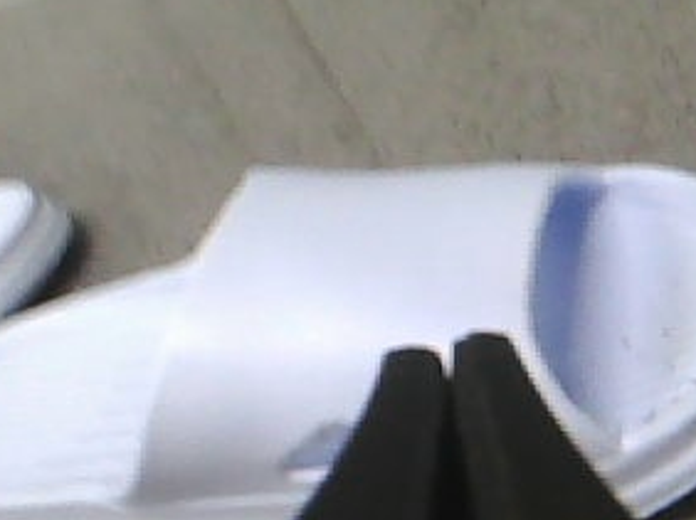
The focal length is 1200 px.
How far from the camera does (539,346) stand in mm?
235

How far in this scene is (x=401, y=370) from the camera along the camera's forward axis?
4.23 inches

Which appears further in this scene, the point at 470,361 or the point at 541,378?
the point at 541,378

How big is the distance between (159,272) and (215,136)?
0.239ft

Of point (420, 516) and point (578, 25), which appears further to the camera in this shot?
point (578, 25)

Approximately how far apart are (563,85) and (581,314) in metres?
0.125

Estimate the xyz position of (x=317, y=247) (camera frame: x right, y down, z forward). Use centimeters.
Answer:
(-0.7, -0.3, 26.5)

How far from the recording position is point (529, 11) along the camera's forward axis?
411 millimetres

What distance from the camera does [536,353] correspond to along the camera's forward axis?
0.233 metres

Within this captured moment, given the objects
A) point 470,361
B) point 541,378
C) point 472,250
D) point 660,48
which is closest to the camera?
point 470,361

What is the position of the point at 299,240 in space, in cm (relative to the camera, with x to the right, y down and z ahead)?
(-1.0, -0.4, 26.8)

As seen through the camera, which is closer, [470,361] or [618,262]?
[470,361]

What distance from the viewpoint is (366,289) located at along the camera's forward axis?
25.3cm

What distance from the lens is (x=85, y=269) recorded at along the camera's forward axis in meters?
0.419

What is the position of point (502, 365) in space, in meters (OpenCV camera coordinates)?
(0.014, 0.009, 0.107)

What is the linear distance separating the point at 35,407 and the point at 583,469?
0.886 feet

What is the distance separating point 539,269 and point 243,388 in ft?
0.214

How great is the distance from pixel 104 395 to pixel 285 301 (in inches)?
3.61

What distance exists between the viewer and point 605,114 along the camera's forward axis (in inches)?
13.54

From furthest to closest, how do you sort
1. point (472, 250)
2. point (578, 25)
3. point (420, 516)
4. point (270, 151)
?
point (270, 151) > point (578, 25) > point (472, 250) > point (420, 516)

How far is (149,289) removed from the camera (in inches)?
13.94

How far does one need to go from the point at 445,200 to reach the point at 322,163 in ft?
0.438

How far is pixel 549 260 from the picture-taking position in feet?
0.858
